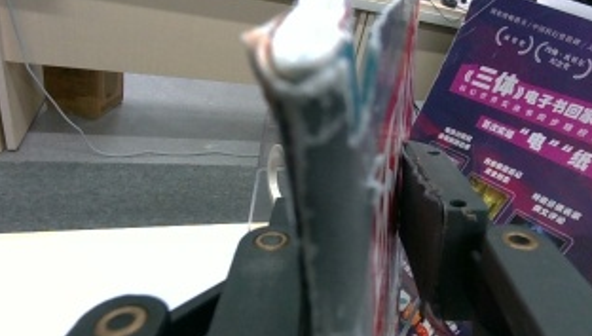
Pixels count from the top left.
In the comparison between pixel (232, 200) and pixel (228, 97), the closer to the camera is pixel (232, 200).
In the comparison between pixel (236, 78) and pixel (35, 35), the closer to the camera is pixel (35, 35).
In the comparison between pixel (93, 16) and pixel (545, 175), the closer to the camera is pixel (545, 175).
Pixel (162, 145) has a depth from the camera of 173 centimetres.
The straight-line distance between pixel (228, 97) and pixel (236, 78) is 70 centimetres.
